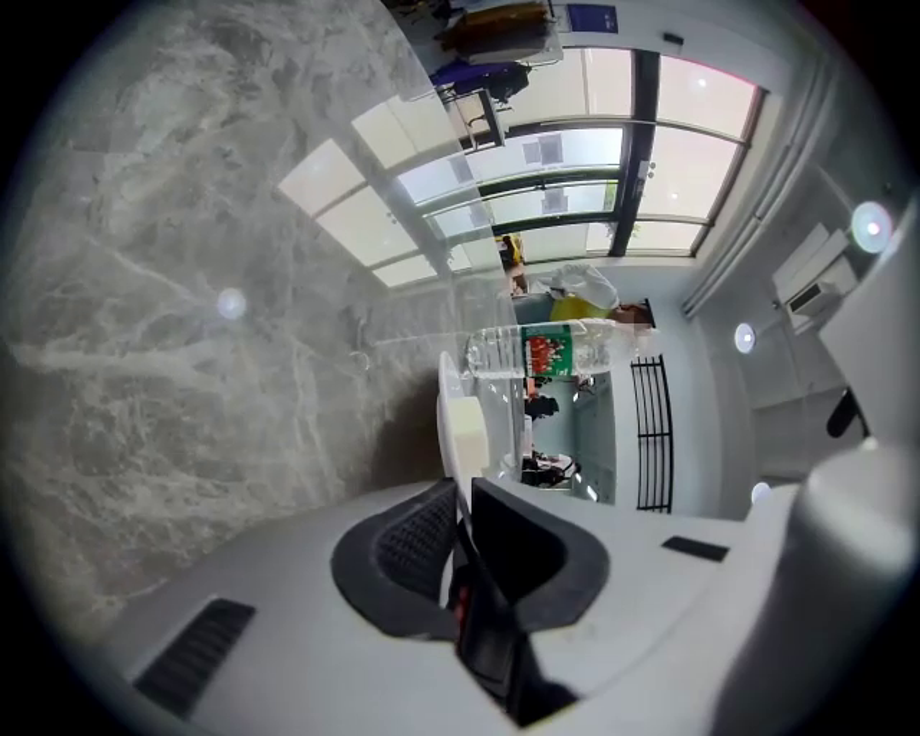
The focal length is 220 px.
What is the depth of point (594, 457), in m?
4.788
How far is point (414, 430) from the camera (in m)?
0.158
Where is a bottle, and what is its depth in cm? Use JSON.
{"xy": [577, 345], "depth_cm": 22.8}
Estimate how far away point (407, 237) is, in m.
0.156
